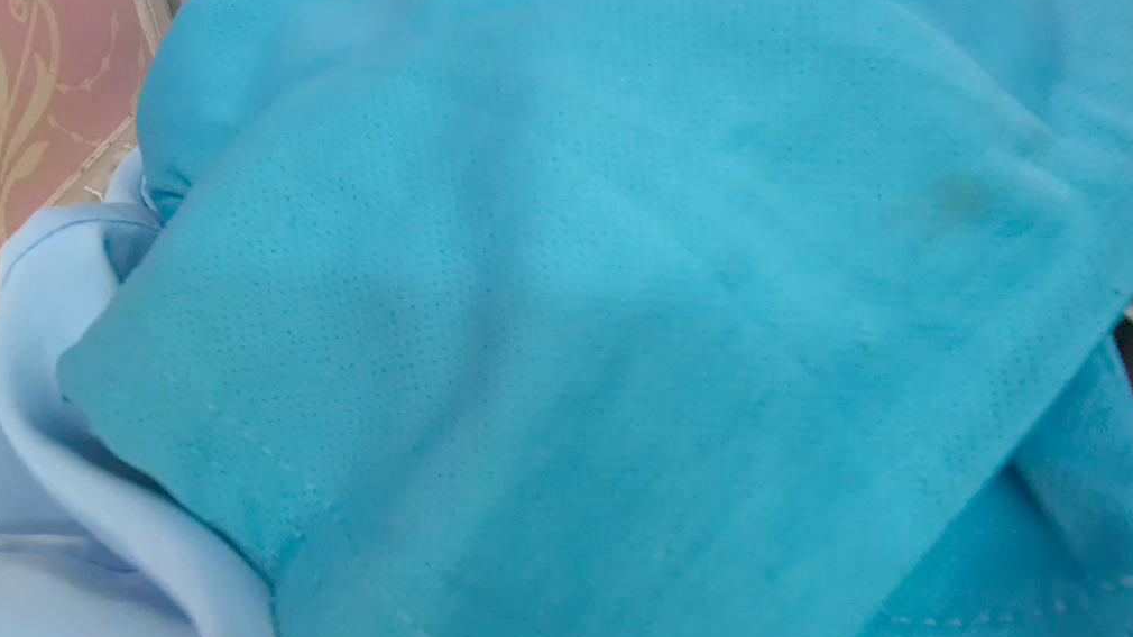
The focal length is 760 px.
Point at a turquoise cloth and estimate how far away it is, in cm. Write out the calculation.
Pixel: (661, 155)
Edges: (96, 323), (1118, 310)
Size in the image = sqrt((1118 - 96)**2 + (323 - 310)**2) = 1022 px
True size ~ 15.9 cm
Depth = focal length * true size / size in the image = 760 * 15.9 / 1022 = 11.8 cm
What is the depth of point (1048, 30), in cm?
13.4
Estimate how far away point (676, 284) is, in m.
0.11
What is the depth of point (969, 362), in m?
0.11
